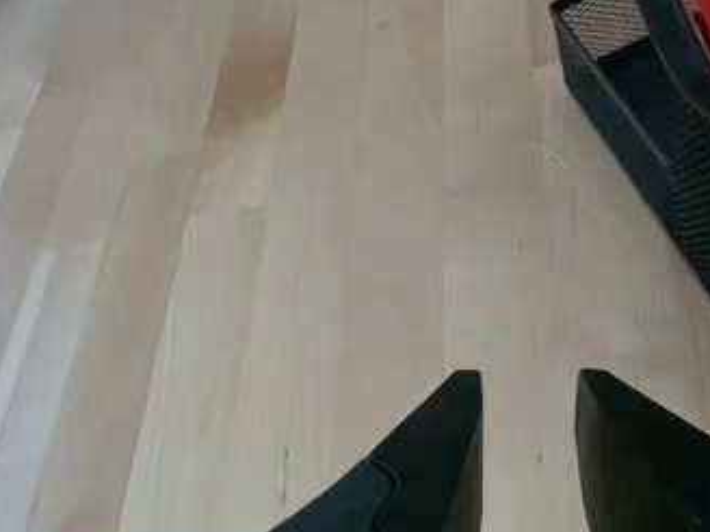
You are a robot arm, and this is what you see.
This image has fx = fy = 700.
Along the camera's viewing axis, the surface at (522,427) is 25.1 centimeters out.
The surface at (706,474) sits 6.6 centimeters from the camera.
The image puts the surface at (167,479) at a depth of 29.7 centimeters.
As the crow flies, the surface at (706,474) to the surface at (522,427) is 19.1 centimeters.
Looking at the surface at (206,57) and the surface at (280,485), the one further back is the surface at (206,57).
The depth of the surface at (154,9) is 49.9 centimeters.
The 3D distance between the surface at (611,310) and the surface at (167,479) comes to 19.2 centimeters.
